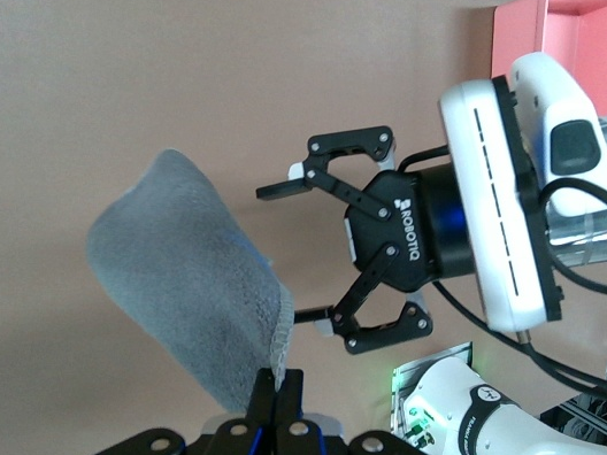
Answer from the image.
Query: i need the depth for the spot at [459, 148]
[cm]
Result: Approximately 24.8 cm.
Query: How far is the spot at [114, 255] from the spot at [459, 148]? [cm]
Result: It's about 18.6 cm.
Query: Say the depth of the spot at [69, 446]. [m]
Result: The spot at [69, 446] sits about 0.572 m away.
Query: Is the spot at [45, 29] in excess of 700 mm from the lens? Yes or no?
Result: no
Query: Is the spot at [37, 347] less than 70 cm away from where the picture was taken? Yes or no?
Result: yes
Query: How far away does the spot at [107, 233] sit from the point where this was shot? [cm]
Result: Maybe 19.4 cm.
